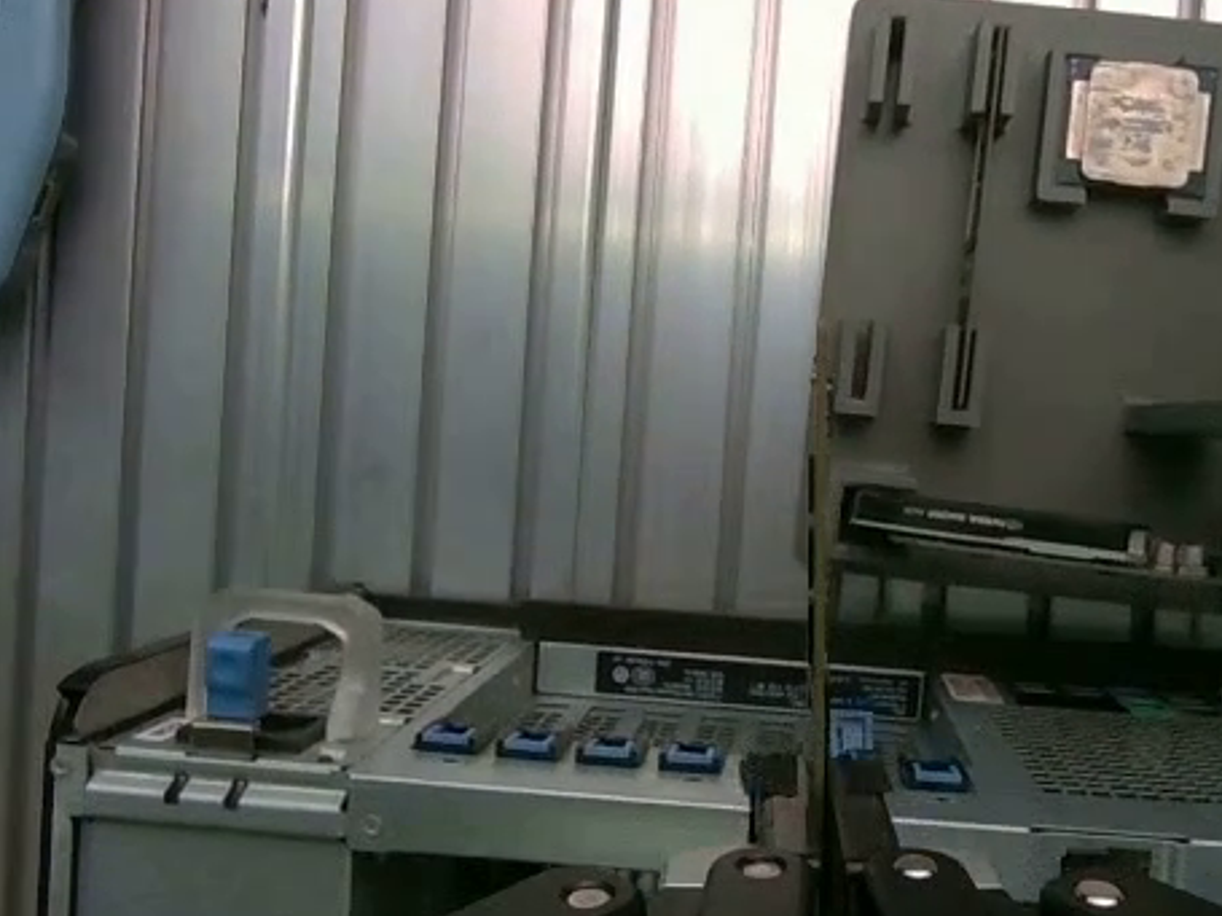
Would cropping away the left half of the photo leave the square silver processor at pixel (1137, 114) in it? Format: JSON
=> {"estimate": "yes"}
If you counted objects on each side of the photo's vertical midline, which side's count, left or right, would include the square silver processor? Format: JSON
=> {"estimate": "right"}
